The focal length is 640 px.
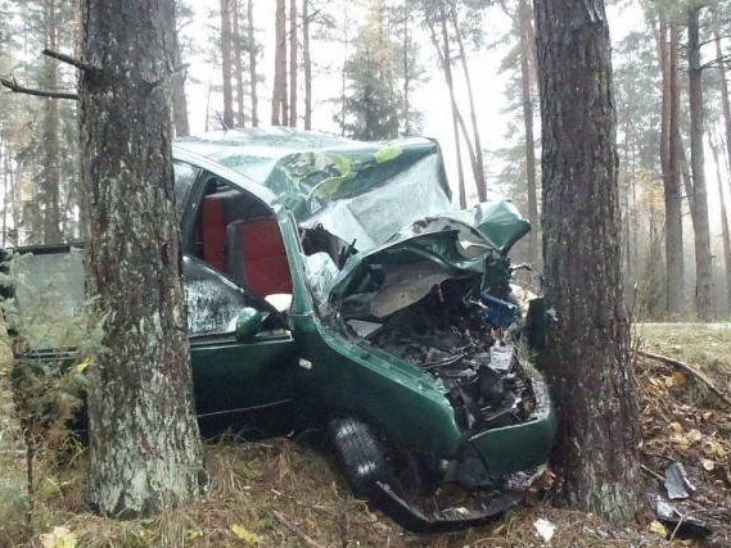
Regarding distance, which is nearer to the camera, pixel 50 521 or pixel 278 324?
pixel 50 521

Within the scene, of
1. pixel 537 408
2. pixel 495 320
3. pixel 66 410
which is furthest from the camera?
pixel 495 320

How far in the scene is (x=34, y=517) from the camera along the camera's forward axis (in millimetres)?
3079

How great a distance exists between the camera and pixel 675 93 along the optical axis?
12733 millimetres

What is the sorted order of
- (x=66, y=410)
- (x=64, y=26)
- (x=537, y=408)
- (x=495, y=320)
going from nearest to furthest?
(x=66, y=410) → (x=537, y=408) → (x=495, y=320) → (x=64, y=26)

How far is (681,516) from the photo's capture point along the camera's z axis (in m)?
3.76

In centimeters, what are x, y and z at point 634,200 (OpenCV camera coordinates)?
(1233, -336, 2870)

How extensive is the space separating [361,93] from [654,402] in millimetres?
14293

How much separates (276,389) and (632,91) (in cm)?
2540

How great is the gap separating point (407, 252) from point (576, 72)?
60.3 inches

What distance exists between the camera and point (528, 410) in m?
3.75

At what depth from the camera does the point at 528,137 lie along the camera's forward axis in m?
16.9

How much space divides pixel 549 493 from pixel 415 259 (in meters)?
1.67

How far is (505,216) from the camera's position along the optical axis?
167 inches

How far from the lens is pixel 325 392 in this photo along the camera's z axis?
3.95 metres

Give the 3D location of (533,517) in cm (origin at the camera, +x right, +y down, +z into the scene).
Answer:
(99, 143, 374)

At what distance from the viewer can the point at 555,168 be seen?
158 inches

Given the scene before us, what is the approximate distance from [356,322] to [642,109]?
2648 centimetres

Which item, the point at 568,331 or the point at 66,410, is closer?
the point at 66,410

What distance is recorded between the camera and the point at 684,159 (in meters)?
15.5

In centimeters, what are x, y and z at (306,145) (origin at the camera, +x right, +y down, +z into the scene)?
(-47, -104, 521)

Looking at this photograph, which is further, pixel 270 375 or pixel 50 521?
pixel 270 375

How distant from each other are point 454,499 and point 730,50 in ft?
54.1
